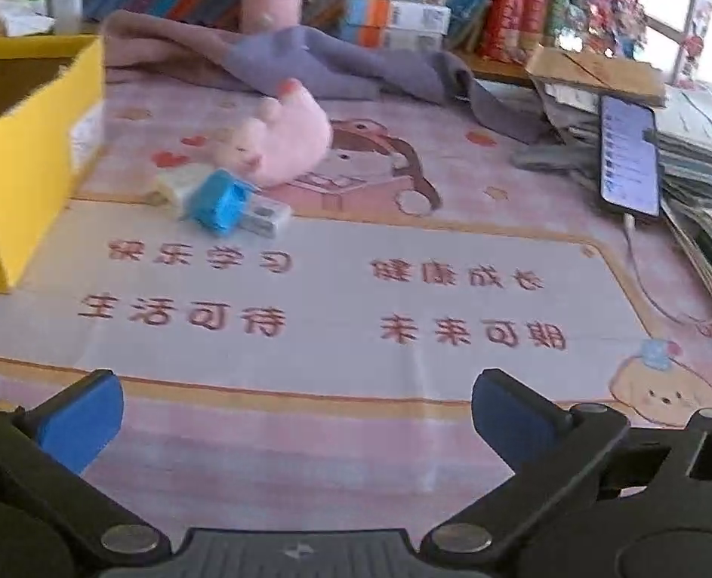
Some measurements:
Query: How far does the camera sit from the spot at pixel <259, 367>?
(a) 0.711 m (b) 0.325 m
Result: (b)
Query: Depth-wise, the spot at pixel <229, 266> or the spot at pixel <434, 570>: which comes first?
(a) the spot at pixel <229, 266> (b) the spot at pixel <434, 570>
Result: (b)
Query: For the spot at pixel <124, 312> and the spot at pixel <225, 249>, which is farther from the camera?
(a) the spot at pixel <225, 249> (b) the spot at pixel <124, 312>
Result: (a)
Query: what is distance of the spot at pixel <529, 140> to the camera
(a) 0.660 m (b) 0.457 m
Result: (a)
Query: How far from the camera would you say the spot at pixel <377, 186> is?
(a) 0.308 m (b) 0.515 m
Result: (b)
